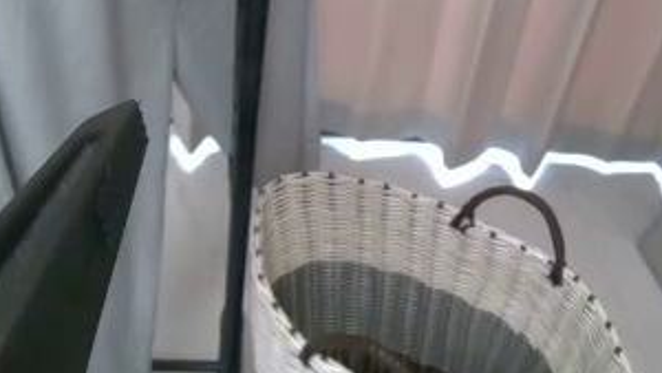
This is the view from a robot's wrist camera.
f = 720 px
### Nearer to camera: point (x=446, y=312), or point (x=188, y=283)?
point (x=446, y=312)

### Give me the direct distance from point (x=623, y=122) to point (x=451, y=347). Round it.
about 1.0 metres

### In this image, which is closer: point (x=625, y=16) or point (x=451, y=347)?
point (x=451, y=347)

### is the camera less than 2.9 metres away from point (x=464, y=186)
yes

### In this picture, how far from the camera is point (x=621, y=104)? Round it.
about 1.7 metres

